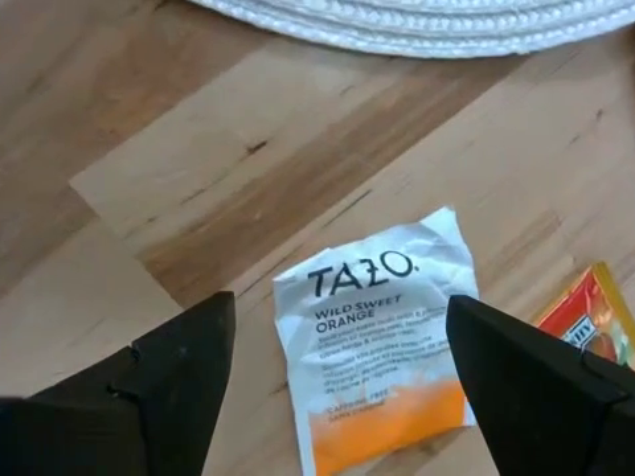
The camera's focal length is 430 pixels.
camera proximity point (152,189) vs the white-and-orange Tazo sachet @ (381,348) = point (152,189)
camera proximity point (547,422) vs point (217,180) = point (547,422)
camera proximity point (472,241) vs point (192,202) = point (192,202)
camera proximity point (441,158) vs point (222,357) = point (222,357)
